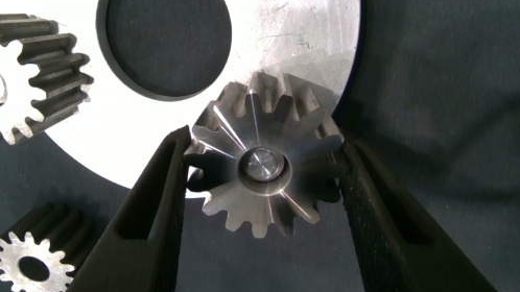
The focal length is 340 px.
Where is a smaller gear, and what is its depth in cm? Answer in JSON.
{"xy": [40, 265], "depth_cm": 16.0}
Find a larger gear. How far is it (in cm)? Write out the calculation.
Position in the image: (7, 65)
Opposite edges: (6, 15), (6, 141)
Size in pixels = 141 - 15 = 126 px
True size ~ 4.1 cm
Distance from the camera = focal length * true size / size in pixels = 340 * 4.1 / 126 = 11.1 cm
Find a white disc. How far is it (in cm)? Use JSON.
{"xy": [292, 2], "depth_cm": 11.3}
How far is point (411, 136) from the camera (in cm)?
13.7
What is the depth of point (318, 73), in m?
0.12
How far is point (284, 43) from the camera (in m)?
0.12
